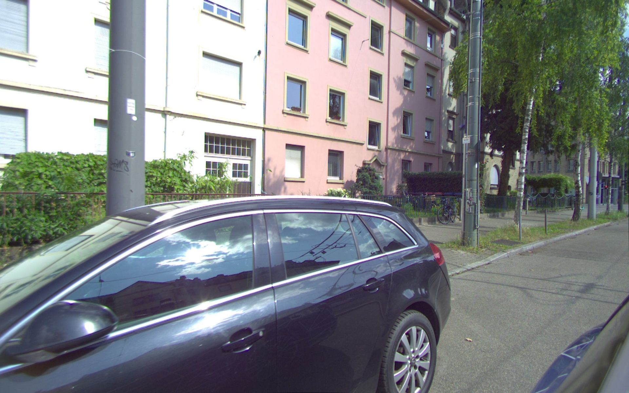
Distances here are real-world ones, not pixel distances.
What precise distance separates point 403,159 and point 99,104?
1781 centimetres

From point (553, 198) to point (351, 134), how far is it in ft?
73.2

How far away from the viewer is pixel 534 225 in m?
13.4

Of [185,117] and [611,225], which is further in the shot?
[611,225]

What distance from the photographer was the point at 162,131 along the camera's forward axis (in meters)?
12.3

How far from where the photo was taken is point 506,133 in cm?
2145

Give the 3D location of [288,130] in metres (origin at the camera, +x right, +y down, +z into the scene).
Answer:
(-1.06, -2.96, 15.95)

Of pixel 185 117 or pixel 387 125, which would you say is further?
pixel 387 125

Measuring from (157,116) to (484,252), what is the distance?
11607 millimetres

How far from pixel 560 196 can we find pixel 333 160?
23.2 metres

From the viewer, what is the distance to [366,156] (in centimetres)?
1989

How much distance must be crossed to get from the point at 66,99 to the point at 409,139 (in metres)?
19.1

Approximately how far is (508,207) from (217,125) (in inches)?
796

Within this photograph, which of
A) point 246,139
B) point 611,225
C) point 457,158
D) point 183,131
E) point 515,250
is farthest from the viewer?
point 457,158

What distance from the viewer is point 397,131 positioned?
21.7 metres

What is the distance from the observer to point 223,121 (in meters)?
13.8

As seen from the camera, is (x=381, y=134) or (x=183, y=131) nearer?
(x=183, y=131)

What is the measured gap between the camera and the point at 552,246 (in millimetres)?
9871

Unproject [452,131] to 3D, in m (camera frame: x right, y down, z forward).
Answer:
(11.91, -4.93, 27.14)

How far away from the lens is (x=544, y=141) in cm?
2197

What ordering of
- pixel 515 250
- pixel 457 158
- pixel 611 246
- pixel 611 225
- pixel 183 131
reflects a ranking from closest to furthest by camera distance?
pixel 515 250 → pixel 611 246 → pixel 183 131 → pixel 611 225 → pixel 457 158

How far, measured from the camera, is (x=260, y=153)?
49.1 feet

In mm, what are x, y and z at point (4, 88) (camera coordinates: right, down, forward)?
(-8900, -2907, 9458)
